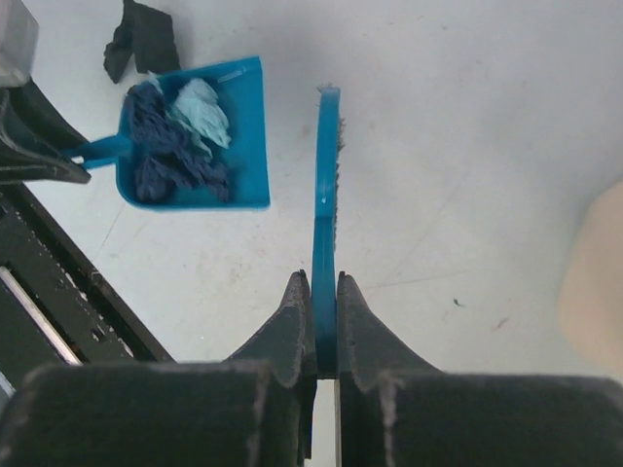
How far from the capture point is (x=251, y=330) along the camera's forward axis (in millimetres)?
437

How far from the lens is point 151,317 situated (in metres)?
0.451

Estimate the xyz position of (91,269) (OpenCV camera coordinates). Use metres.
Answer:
(-0.241, 0.039, 0.470)

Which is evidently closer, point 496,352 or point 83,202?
point 496,352

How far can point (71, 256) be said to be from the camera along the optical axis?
18.70 inches

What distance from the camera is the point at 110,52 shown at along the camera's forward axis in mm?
472

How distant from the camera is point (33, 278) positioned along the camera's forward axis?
0.472m

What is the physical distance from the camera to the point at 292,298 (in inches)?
4.54

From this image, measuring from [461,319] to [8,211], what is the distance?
20.01 inches

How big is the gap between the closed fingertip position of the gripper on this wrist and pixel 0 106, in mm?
220

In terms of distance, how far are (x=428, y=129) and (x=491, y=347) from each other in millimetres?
231

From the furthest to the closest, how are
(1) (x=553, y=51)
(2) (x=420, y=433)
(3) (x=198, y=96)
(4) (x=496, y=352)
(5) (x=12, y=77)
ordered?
(1) (x=553, y=51) → (4) (x=496, y=352) → (3) (x=198, y=96) → (5) (x=12, y=77) → (2) (x=420, y=433)

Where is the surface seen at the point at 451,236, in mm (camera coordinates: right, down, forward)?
(143, 3, 421)

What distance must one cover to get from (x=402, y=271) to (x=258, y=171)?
19.2 cm

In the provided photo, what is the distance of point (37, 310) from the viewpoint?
46.6 centimetres

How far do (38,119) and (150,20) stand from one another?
0.222m

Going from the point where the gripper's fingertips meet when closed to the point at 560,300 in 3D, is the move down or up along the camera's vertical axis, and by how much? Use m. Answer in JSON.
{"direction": "down", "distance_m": 0.049}

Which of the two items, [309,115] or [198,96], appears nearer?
[198,96]

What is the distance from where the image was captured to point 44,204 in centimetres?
48.2

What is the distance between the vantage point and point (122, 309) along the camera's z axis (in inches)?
18.08

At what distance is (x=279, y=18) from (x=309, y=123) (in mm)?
129

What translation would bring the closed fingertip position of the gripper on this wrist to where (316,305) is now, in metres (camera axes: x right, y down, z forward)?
(-0.004, 0.002, -0.041)

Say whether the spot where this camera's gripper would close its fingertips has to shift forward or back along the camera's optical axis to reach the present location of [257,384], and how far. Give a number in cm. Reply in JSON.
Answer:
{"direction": "back", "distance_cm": 11.5}

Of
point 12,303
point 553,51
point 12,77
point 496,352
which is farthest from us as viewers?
point 12,303

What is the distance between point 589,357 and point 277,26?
0.475 m

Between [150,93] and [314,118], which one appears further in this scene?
[314,118]

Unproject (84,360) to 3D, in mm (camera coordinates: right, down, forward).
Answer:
(-242, 136, 457)
